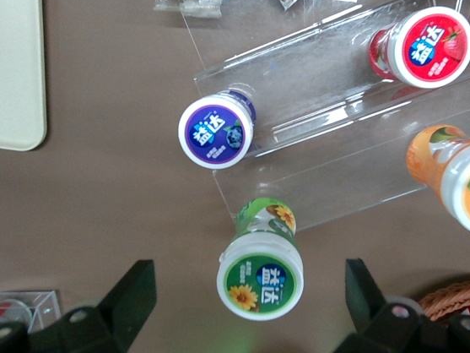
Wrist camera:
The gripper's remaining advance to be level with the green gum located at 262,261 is 4.0 centimetres.
